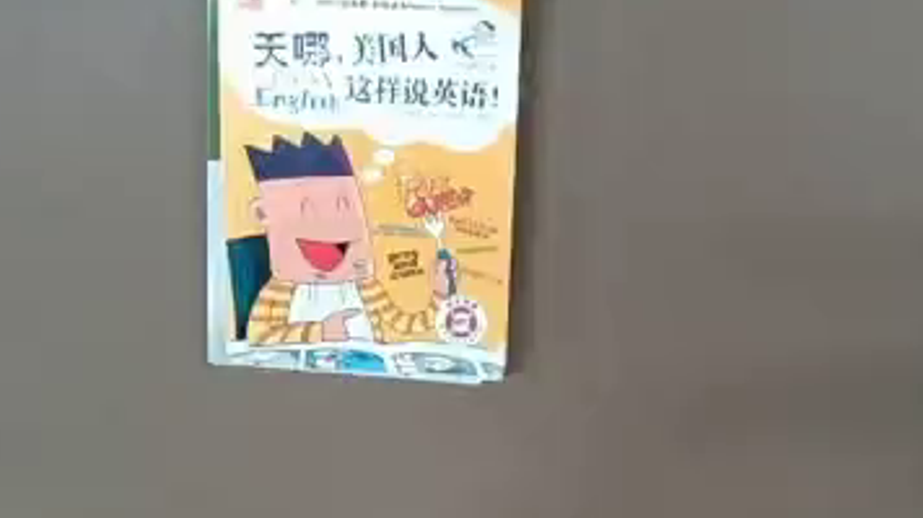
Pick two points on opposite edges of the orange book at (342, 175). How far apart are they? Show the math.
Actual size ≈ 18.3 cm
Edge pixels: (209, 169), (515, 183)
Apparent size = √((515 - 209)² + (183 - 169)²) = 306 px
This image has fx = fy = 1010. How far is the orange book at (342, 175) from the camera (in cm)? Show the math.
Depth = focal length × actual size / apparent size = 1010 × 18.3 / 306 = 60.4 cm
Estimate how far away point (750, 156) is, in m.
0.614
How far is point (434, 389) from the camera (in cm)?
65.1
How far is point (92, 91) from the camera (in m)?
0.618
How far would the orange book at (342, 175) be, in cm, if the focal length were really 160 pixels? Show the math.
Depth = focal length × actual size / apparent size = 160 × 18.3 / 306 = 9.6 cm
